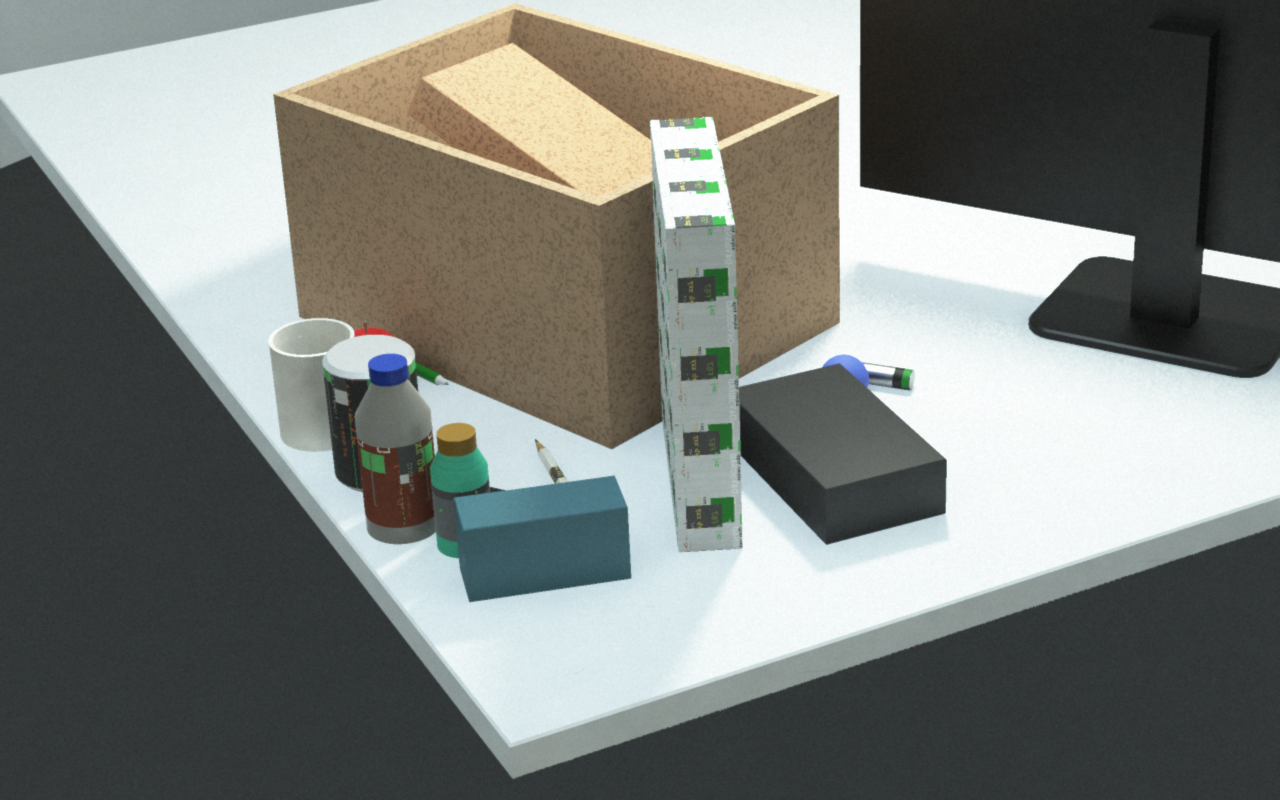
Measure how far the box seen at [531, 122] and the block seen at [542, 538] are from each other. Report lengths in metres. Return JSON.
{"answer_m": 0.46}
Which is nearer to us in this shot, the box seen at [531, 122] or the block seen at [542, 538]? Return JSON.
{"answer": "block"}
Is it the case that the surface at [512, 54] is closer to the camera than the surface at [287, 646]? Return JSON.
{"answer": true}
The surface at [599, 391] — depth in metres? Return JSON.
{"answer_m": 2.04}
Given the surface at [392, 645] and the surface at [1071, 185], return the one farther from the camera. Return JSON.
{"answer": "surface at [392, 645]"}
